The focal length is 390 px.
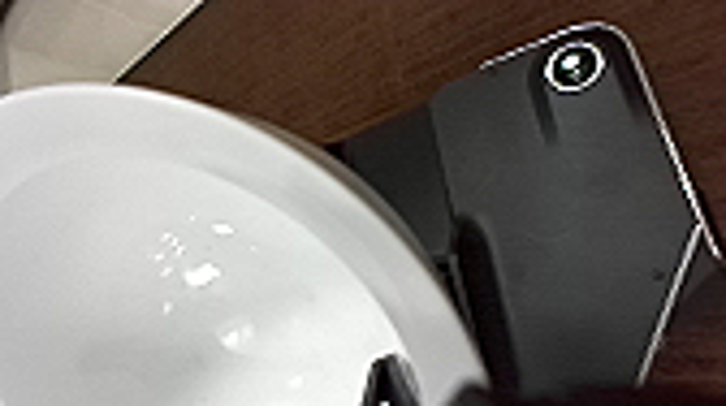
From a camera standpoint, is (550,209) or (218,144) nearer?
(218,144)

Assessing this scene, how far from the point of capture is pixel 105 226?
0.473 feet

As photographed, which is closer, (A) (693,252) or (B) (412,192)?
(A) (693,252)

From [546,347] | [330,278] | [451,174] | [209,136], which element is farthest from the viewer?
[451,174]

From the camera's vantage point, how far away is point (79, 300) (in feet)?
0.491

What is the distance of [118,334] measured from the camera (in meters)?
0.153

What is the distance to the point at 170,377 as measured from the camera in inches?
6.07

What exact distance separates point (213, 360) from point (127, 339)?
0.035 metres

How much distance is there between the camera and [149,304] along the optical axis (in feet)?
0.500

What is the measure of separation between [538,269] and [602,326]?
0.252 ft

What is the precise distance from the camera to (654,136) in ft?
1.243

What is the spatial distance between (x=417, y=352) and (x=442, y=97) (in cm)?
45.5

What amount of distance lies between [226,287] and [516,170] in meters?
0.383

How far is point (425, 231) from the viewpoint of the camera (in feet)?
1.733

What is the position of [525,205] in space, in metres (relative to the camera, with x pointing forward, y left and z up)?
(0.438, -0.183, -0.002)

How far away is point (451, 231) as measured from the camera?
0.473 meters

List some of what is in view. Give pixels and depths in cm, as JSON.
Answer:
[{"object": "white bowl", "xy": [183, 261], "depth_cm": 15.0}]

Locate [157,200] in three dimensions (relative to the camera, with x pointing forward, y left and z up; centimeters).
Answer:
(13.9, 7.3, 0.1)
